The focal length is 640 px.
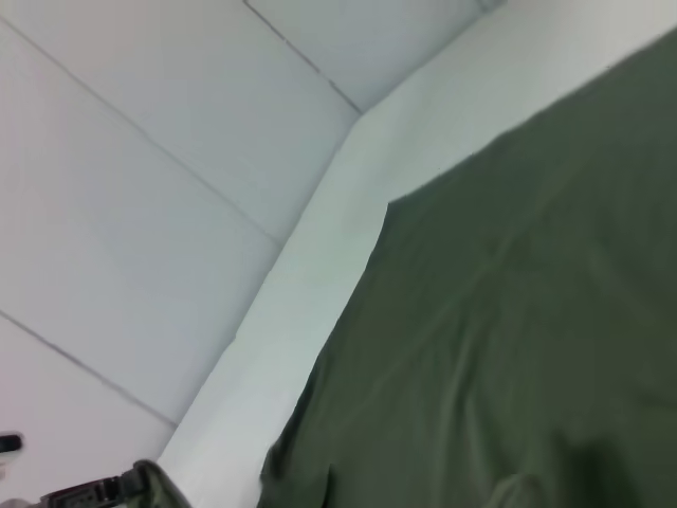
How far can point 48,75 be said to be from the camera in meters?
1.034

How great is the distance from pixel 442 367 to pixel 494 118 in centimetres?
38.4

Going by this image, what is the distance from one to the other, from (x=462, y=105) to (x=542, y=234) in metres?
0.426

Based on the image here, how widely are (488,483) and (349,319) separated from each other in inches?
14.03

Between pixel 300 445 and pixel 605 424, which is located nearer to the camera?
pixel 605 424

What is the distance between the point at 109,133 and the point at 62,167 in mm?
101

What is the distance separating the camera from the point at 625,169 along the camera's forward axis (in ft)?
1.620

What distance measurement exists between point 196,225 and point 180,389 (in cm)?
28.6

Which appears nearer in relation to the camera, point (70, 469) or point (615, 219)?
point (615, 219)

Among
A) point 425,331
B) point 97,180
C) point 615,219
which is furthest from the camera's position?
point 97,180

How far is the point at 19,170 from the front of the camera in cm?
98.3

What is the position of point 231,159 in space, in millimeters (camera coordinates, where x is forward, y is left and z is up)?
(1212, 214, 184)

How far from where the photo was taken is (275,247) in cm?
123.0

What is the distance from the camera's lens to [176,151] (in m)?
1.147

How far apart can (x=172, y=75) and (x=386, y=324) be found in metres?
0.745

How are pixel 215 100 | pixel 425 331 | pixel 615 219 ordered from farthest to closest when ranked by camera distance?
pixel 215 100, pixel 425 331, pixel 615 219

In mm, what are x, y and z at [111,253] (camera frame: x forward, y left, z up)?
(1040, 375, 5)

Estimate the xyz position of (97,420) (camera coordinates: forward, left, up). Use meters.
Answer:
(0.971, 0.370, -0.246)

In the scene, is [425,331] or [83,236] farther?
[83,236]

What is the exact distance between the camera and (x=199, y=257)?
1130 mm

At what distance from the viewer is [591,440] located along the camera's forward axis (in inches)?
13.90

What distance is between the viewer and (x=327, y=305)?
83.7 centimetres

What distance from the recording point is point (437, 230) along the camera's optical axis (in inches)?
27.57
